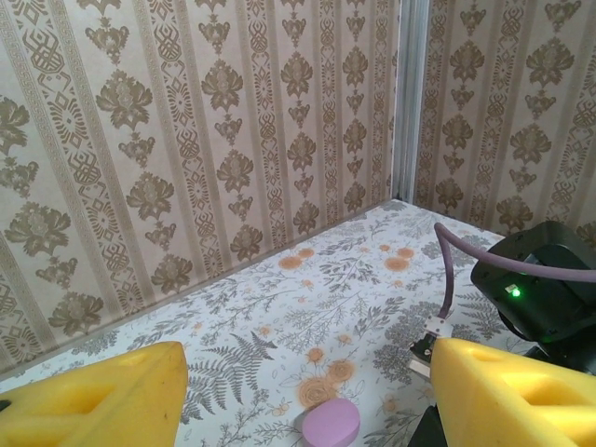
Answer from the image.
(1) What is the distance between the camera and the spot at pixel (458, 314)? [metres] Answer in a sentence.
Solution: The distance between the lens and the spot at pixel (458, 314) is 0.498 m.
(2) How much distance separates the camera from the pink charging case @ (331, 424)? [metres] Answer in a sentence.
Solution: From the lens, the pink charging case @ (331, 424) is about 0.344 m away.
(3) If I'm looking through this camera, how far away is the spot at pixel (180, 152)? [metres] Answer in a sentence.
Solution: In this image, the depth of the spot at pixel (180, 152) is roughly 0.535 m.
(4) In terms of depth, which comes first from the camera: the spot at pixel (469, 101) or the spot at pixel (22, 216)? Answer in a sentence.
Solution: Weighing the spot at pixel (469, 101) against the spot at pixel (22, 216) for camera distance, the nearer is the spot at pixel (22, 216).
